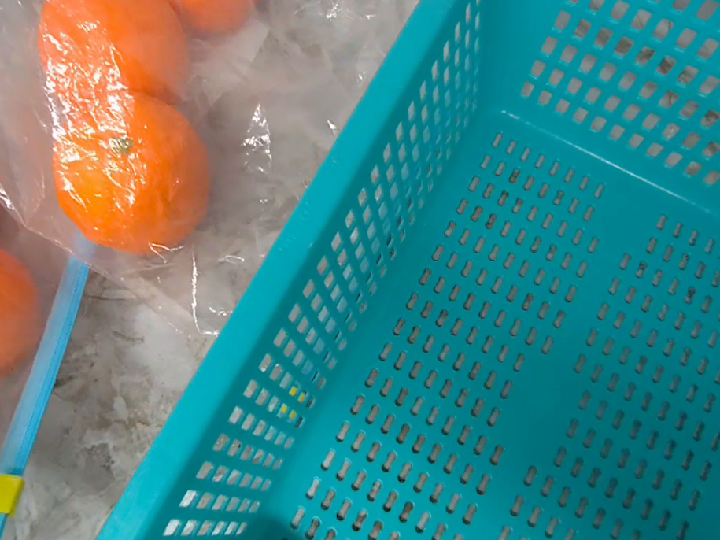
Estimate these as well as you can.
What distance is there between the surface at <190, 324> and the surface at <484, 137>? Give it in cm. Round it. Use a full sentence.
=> The surface at <484, 137> lies at a distance from the surface at <190, 324> of about 20 centimetres.
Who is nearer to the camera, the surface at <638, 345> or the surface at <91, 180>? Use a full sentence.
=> Comparing the surface at <638, 345> and the surface at <91, 180>, the smaller distance from the camera belongs to the surface at <91, 180>.
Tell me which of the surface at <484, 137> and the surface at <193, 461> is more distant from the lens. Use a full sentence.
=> Checking the surface at <484, 137> against the surface at <193, 461>, the farther from the camera turns out to be the surface at <484, 137>.
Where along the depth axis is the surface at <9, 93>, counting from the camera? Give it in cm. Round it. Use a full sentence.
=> The distance between the lens and the surface at <9, 93> is 24 centimetres.
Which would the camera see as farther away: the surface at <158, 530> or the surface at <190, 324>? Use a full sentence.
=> Between the surface at <158, 530> and the surface at <190, 324>, the more distant from the lens is the surface at <190, 324>.
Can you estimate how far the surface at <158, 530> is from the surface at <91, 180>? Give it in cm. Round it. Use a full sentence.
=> Between the surface at <91, 180> and the surface at <158, 530>, the distance is 15 centimetres.
